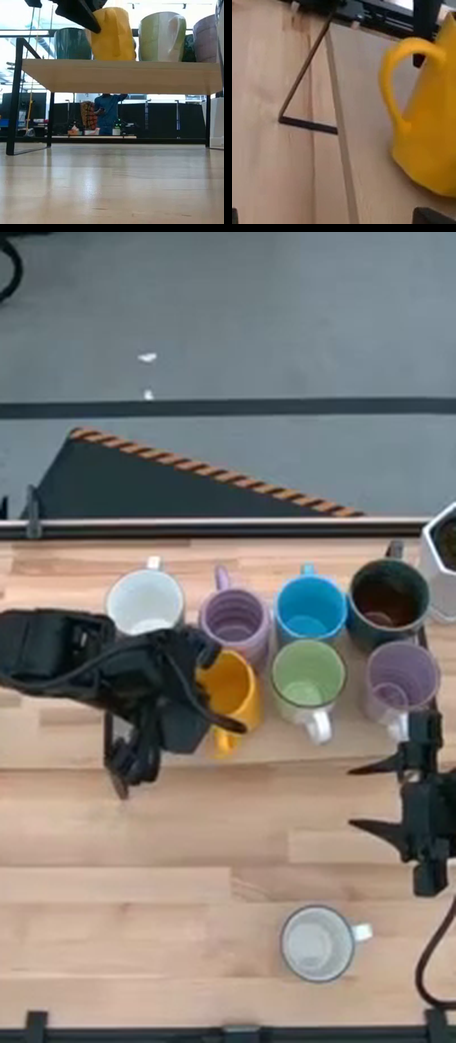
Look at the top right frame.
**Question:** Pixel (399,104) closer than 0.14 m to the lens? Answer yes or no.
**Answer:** no

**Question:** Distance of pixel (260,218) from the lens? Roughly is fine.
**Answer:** 0.38 m

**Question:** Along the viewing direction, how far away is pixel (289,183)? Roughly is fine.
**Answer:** 0.42 m

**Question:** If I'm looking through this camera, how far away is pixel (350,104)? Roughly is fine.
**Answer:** 0.32 m

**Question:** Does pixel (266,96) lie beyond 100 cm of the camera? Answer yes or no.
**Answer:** no

